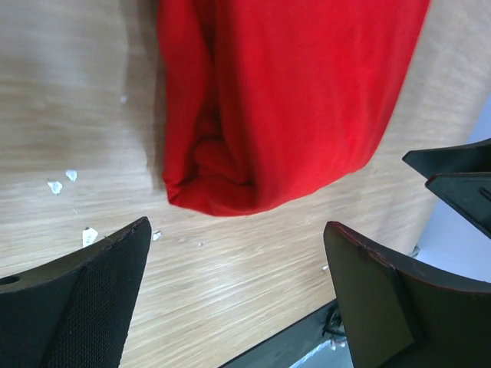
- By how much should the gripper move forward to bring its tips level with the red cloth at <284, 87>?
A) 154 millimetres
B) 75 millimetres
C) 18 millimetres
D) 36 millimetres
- B)
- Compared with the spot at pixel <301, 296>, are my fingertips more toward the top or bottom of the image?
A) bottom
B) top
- B)
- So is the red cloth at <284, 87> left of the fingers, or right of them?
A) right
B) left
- A)
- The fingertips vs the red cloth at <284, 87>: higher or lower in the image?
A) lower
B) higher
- A)
